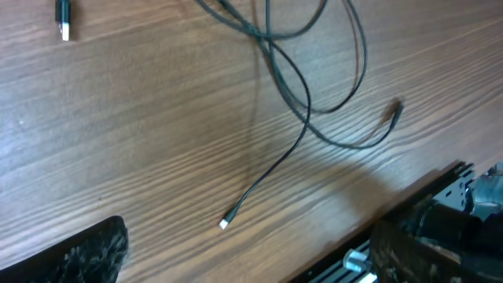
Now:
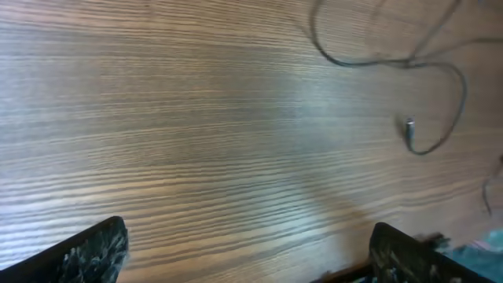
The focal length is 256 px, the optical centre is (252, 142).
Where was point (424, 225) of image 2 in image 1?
[436, 157]
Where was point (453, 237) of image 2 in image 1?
[477, 160]
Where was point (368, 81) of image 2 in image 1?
[297, 19]
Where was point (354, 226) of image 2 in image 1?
[346, 185]
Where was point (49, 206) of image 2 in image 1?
out of view
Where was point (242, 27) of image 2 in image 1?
[104, 12]
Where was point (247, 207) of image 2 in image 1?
[201, 205]
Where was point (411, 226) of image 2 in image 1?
[419, 163]
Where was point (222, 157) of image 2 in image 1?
[145, 163]
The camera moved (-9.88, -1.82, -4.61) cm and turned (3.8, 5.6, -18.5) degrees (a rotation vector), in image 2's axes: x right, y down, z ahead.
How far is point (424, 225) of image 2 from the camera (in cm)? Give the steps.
Same point in image 1: (436, 157)
Lens distortion: small
Without the rotation = (436, 157) rotated by (-3.8, -5.6, 18.5) degrees = (387, 224)
Parallax in x = 387 - 424 = -37 px
Pixels from centre = 387 - 252 = 135 px
Depth = (focal length * move right - pixels from centre * move ahead) / parallax = (256 * (-9.88) - 135 * (-4.61)) / (-37) = (-2529.28 - (-622.35)) / (-37) = -1906.93 / (-37) = 51.5 cm
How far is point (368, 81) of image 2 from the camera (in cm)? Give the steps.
Same point in image 1: (297, 19)
Lens distortion: small
Without the rotation = (297, 19) rotated by (-3.8, -5.6, 18.5) degrees = (303, 57)
Parallax in x = 303 - 368 = -65 px
Pixels from centre = 303 - 252 = 51 px
Depth = (focal length * move right - pixels from centre * move ahead) / parallax = (256 * (-9.88) - 51 * (-4.61)) / (-65) = (-2529.28 - (-235.11)) / (-65) = -2294.17 / (-65) = 35.3 cm
